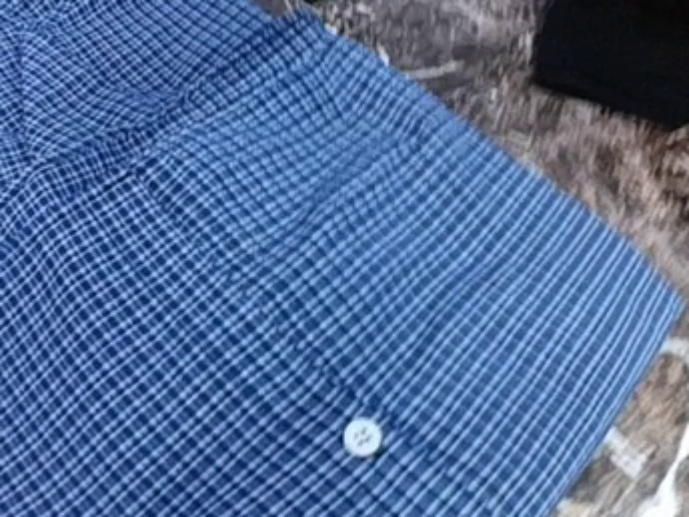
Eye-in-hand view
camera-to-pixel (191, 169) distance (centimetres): 27.6
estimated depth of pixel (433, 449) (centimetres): 23.1
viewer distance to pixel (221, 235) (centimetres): 26.4
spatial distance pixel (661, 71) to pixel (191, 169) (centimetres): 28.5
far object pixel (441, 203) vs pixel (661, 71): pixel (661, 71)
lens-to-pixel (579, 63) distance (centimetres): 37.8
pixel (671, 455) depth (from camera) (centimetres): 27.1
